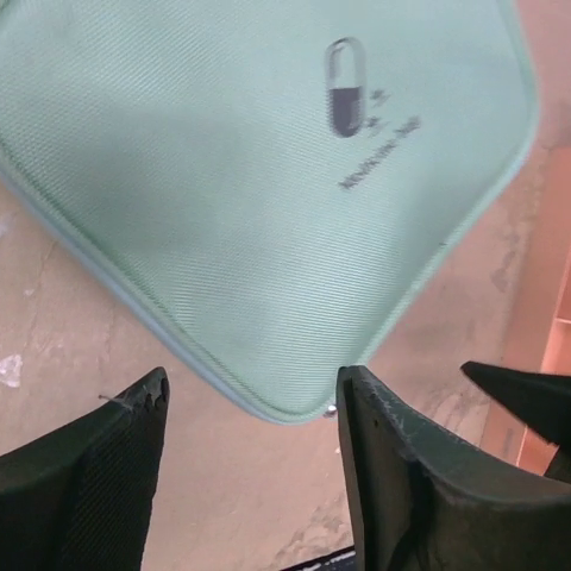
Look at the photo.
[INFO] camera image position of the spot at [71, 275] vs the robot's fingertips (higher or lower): higher
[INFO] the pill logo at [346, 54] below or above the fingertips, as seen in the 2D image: above
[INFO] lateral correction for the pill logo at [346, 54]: right
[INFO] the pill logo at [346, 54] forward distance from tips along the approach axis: 13.8 cm
